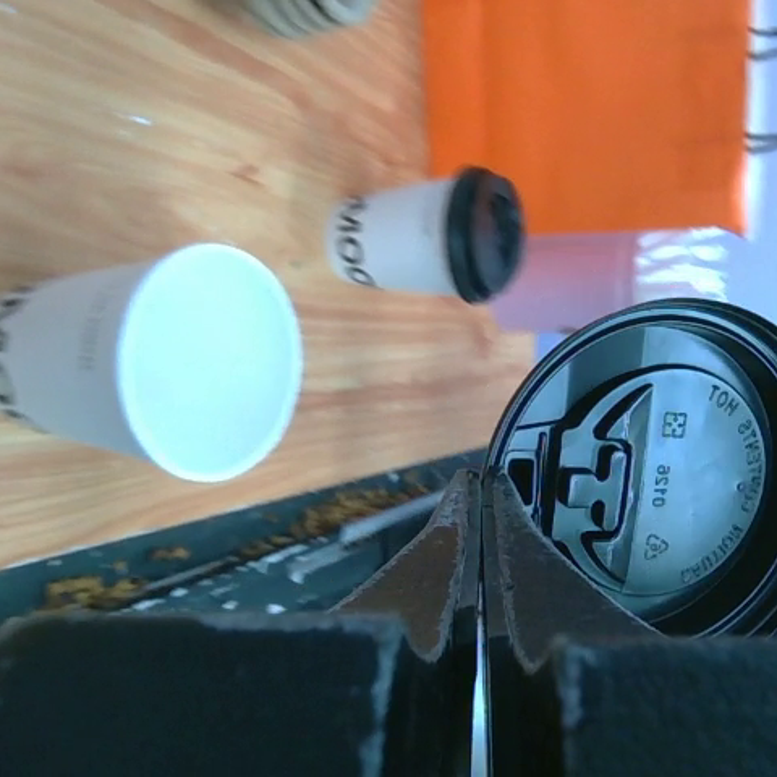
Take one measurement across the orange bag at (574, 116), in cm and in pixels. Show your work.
True span ≈ 25.9 cm
Edges: (428, 116), (743, 116)
Apparent span = 743 - 428 = 315 px
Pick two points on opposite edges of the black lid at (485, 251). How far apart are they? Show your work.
True span ≈ 8.2 cm
Edges: (485, 170), (485, 300)
Apparent span = 300 - 170 = 130 px
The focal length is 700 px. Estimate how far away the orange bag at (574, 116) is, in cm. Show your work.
Depth = focal length · true span / apparent span = 700 · 25.9 / 315 = 57.6 cm
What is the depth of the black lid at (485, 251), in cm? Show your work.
Depth = focal length · true span / apparent span = 700 · 8.2 / 130 = 44.2 cm
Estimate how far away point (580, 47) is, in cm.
53.4
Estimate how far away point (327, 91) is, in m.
0.483
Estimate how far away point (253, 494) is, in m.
0.438
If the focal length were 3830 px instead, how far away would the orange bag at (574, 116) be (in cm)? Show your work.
Depth = focal length · true span / apparent span = 3830 · 25.9 / 315 = 314.9 cm
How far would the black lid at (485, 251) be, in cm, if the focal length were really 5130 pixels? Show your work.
Depth = focal length · true span / apparent span = 5130 · 8.2 / 130 = 323.6 cm
